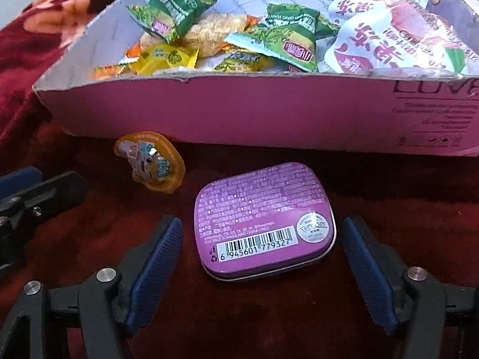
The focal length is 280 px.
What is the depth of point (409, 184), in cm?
12.1
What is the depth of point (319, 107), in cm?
11.0
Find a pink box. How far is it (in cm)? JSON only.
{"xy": [272, 114], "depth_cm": 11.8}
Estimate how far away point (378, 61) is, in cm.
12.3
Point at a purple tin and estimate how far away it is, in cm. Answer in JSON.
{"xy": [265, 221], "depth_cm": 10.7}
